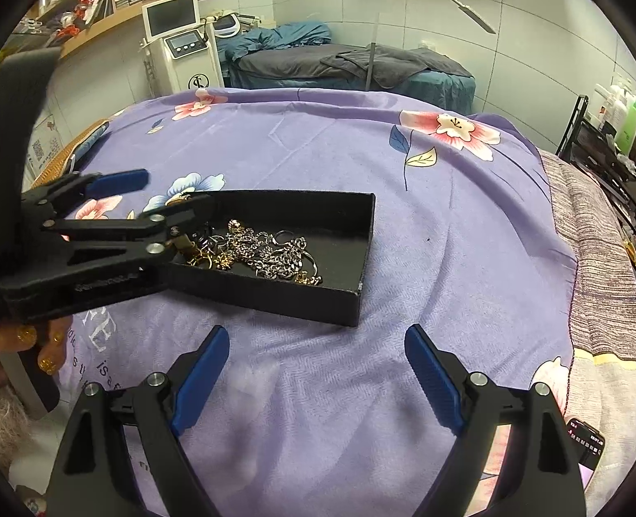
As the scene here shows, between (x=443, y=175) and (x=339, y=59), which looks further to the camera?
(x=339, y=59)

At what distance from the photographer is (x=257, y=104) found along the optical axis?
45.6cm

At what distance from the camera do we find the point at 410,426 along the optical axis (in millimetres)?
114

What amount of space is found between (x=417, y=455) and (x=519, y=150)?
415mm

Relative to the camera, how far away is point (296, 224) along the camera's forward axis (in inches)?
9.14

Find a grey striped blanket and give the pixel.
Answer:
(595, 255)

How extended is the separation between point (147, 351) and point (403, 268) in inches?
8.79

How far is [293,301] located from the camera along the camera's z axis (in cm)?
15.7

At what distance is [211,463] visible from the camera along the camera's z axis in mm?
111

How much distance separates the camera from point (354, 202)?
0.20 meters

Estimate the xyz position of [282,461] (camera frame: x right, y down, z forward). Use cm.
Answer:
(-2.0, 11.7, 10.9)

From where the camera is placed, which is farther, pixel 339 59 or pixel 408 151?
pixel 339 59

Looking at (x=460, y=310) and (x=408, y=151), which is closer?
(x=460, y=310)

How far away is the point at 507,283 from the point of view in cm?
17.3

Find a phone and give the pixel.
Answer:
(585, 444)

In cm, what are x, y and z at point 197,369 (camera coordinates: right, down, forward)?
(-4.4, 4.1, 8.0)

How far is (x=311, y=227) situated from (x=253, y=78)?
154.0 centimetres

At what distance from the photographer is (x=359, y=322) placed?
16.5cm

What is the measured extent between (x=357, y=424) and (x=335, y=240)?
0.15m
